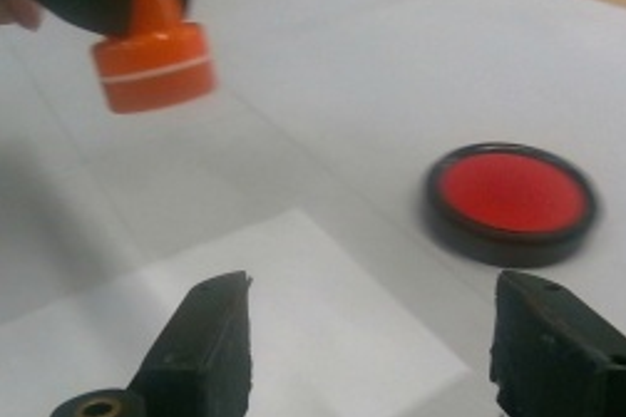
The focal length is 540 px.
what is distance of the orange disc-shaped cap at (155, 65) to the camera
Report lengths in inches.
4.5 in
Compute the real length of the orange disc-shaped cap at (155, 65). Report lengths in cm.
2.4 cm
